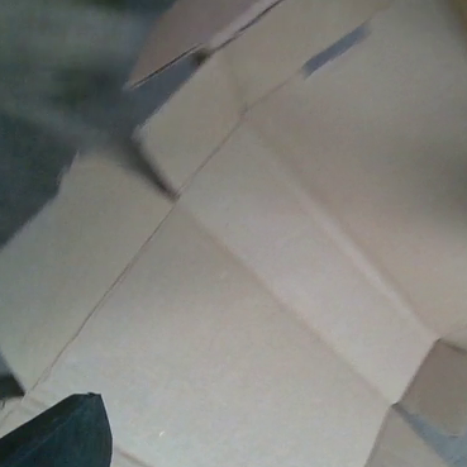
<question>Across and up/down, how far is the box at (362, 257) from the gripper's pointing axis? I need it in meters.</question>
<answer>0.036 m right / 0.052 m down.</answer>
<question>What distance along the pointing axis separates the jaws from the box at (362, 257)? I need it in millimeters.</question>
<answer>About 171 mm.</answer>
